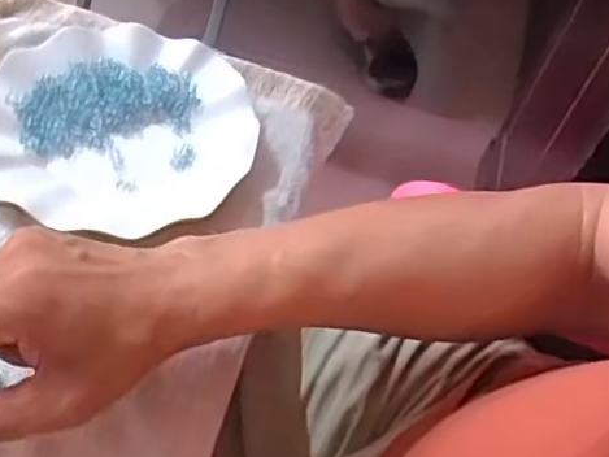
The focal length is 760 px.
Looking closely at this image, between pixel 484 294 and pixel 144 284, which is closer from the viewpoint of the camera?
pixel 144 284

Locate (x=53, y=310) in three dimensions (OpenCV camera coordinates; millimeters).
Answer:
(-107, 35, 315)

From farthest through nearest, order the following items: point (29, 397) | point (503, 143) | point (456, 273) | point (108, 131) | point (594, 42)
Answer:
point (503, 143)
point (594, 42)
point (108, 131)
point (456, 273)
point (29, 397)

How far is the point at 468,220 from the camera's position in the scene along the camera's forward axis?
0.41m

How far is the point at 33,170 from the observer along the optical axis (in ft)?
1.52

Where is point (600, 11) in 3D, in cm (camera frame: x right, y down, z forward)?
(34.8, -26.3, 96.1)

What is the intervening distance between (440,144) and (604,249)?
2.972 feet

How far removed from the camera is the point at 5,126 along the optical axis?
18.64 inches

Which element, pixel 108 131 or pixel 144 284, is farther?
pixel 108 131

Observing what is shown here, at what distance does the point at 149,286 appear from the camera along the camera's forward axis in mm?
352

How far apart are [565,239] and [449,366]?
124 millimetres

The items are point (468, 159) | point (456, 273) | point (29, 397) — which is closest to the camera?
point (29, 397)

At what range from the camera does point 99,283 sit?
1.096 ft

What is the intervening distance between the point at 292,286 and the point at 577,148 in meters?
0.57

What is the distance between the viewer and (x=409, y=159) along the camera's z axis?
1.28 m

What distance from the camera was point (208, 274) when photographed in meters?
0.37

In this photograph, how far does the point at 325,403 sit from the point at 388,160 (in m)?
0.81

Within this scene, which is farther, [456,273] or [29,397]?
[456,273]

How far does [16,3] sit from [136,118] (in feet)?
0.52

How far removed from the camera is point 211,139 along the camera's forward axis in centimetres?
51.2

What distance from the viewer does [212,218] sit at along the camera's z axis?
48.4 centimetres

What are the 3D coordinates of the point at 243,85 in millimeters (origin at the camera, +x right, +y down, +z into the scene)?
(-45, -103, 540)

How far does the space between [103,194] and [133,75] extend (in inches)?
3.99
